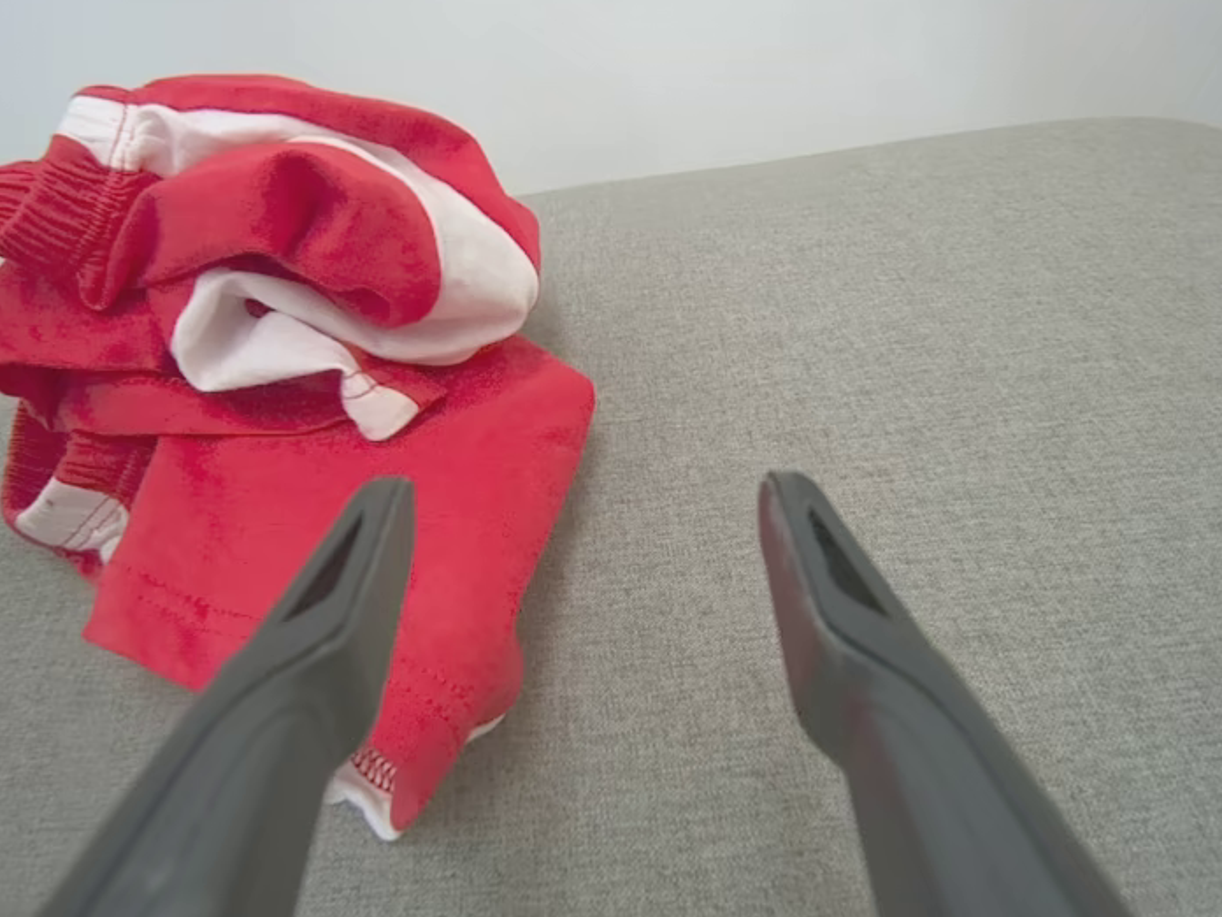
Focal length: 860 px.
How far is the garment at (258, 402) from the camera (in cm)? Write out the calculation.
True size ≈ 15.4 cm
Edges: (185, 682), (340, 94)
Apparent size = sqrt((340 - 185)^2 + (682 - 94)^2) = 608 px
Distance from the camera = focal length * true size / apparent size = 860 * 15.4 / 608 = 21.8 cm
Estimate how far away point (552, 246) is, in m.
0.383
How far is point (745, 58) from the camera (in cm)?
60.5
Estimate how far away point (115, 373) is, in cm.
22.1
